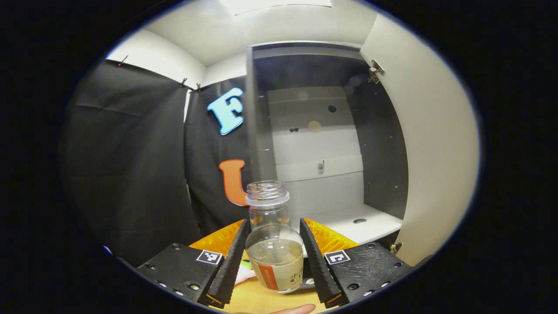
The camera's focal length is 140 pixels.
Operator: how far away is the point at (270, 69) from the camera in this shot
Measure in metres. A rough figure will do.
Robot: Depth: 0.33 m.
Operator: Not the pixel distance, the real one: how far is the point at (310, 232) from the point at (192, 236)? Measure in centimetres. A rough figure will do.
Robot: Looks like 87 cm.
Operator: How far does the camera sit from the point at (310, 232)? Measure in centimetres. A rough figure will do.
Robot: The depth is 11 cm.
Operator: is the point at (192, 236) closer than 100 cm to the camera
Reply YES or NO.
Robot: YES
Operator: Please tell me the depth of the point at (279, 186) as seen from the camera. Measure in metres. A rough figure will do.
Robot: I'd say 0.12 m.
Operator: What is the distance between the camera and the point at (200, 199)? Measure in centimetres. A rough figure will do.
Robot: The point at (200, 199) sits about 70 cm away.
